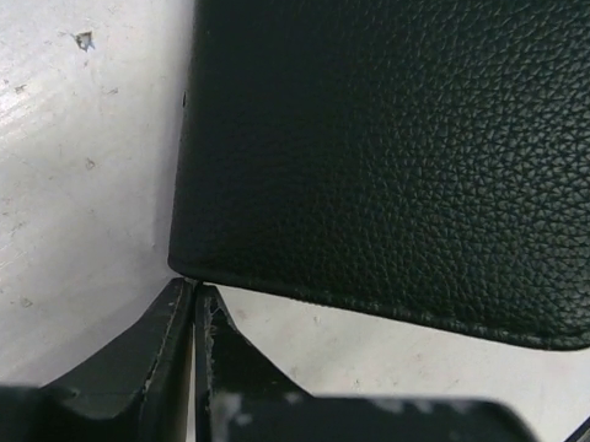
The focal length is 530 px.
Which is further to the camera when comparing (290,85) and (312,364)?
(312,364)

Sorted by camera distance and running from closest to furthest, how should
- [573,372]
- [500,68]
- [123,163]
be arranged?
[500,68]
[123,163]
[573,372]

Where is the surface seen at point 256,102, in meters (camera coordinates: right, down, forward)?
(-0.009, -0.027, 0.121)

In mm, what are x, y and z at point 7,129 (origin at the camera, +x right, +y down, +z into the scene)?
(-71, -23, 123)

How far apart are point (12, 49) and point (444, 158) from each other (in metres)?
0.104

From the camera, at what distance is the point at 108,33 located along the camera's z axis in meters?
0.133

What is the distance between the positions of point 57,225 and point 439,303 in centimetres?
9.5

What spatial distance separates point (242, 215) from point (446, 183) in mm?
45

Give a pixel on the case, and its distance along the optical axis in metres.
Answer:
[432,117], 0.118 metres

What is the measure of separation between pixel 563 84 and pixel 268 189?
0.207 ft

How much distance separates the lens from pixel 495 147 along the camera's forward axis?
0.387 ft

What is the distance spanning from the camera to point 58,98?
128 mm

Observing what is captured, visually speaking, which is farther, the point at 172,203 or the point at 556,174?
the point at 172,203

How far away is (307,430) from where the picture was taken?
0.105ft

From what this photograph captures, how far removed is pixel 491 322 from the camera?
0.122 meters

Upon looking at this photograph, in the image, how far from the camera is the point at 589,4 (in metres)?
0.113

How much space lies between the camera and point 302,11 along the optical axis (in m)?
0.118

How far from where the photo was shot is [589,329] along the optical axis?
4.79 inches
